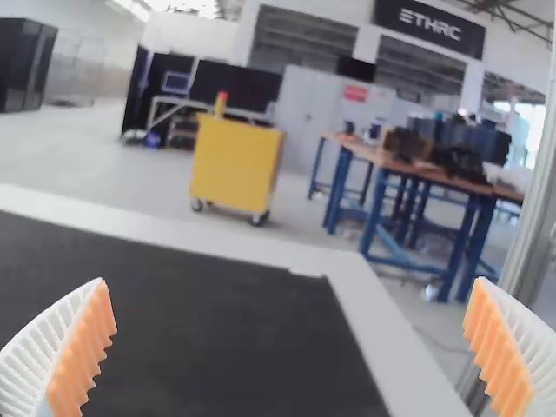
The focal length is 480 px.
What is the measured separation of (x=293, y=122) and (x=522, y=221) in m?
6.633

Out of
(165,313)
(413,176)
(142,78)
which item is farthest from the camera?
(142,78)

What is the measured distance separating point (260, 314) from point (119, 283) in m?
0.228

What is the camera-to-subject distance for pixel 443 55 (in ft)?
24.574

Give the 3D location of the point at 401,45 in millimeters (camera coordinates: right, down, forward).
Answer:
(2018, -2986, 7544)

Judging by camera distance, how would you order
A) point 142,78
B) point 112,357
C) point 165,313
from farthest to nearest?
point 142,78, point 165,313, point 112,357

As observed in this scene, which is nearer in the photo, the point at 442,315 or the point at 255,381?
the point at 255,381

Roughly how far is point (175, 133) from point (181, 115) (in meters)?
0.288

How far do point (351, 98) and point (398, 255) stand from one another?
4.119 meters

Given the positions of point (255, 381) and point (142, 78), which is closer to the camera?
point (255, 381)

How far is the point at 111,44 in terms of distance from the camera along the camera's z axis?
8.337 m

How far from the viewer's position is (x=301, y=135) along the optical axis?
748.2 centimetres

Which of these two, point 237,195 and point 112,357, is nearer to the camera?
point 112,357

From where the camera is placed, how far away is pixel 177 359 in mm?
542

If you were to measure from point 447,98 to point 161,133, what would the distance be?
4.814 m

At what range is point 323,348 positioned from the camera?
2.160 feet

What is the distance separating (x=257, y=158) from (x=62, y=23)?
5722mm

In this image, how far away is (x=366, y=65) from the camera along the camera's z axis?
7.463 meters

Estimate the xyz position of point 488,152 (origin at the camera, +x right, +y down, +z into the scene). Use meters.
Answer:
(1.582, -0.515, 3.380)

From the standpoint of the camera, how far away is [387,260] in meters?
3.732

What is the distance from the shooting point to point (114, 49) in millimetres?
8439

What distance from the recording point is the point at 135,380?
1.547 feet

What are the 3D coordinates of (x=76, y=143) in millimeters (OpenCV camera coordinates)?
(-2892, -1044, 6008)
